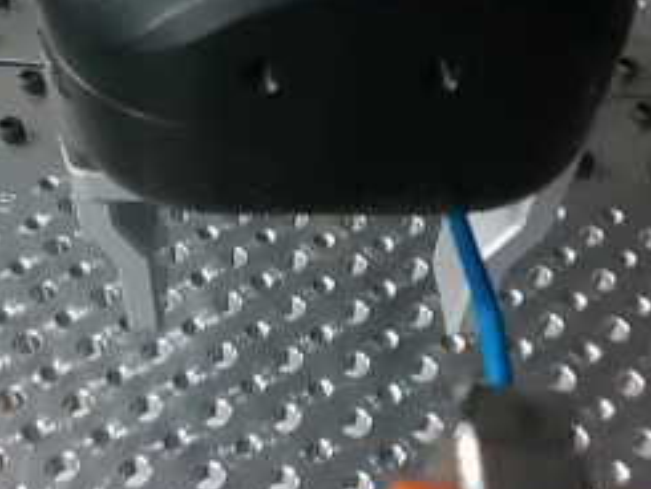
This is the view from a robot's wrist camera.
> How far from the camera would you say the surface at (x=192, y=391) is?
23.2 cm
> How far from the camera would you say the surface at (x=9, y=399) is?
22.6 cm
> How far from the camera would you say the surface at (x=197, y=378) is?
23.5 cm
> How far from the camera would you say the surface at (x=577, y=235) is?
28.7 cm
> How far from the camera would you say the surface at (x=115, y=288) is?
25.4 cm
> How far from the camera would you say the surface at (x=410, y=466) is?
22.2 cm
